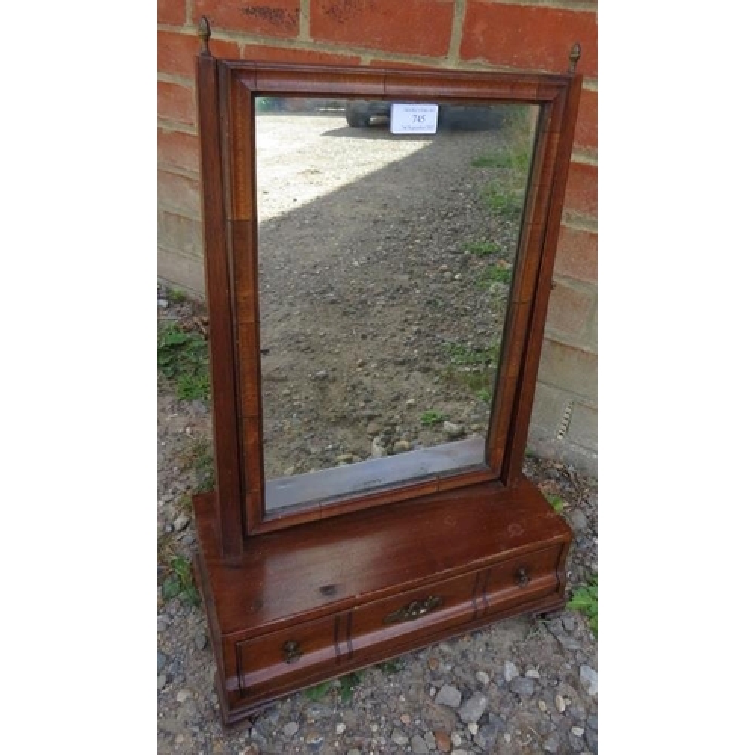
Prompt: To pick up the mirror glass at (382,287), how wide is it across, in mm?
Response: 241 mm

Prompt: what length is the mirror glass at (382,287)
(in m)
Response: 0.387 m

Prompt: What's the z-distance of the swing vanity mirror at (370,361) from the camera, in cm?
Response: 94.2 cm

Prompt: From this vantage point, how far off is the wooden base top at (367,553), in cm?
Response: 92.6 cm

